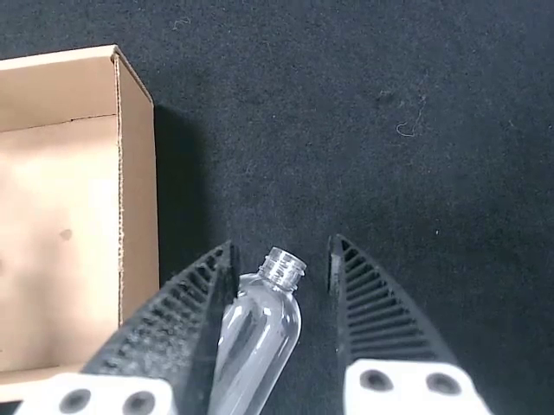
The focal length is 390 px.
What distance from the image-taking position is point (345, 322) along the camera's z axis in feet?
0.324

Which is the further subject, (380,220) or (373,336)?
(380,220)

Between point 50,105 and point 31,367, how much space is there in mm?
150

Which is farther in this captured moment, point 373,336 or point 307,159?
point 307,159

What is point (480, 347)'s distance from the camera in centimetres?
19.0

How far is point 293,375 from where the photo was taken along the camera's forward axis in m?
0.198

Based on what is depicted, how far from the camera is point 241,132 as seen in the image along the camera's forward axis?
22.8cm

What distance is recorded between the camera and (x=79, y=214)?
0.235 meters

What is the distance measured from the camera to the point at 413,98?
22.2cm

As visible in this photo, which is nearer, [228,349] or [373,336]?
[373,336]

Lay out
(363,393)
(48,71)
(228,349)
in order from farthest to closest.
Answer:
(48,71) → (228,349) → (363,393)

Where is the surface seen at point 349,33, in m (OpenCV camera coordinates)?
(0.047, -0.103, 0.238)

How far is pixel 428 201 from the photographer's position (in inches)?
8.17

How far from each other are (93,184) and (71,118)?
4.8 centimetres

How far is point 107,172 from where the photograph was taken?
241mm

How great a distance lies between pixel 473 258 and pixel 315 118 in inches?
4.37

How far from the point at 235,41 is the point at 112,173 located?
0.364ft

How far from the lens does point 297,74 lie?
23.4 cm

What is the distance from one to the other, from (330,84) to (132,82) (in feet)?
0.366

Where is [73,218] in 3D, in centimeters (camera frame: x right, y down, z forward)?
(-11.7, 0.7, 23.5)

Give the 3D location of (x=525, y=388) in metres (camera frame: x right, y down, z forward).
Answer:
(0.119, 0.086, 0.185)

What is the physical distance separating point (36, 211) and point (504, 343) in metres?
0.264

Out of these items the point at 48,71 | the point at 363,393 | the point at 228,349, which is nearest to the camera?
the point at 363,393
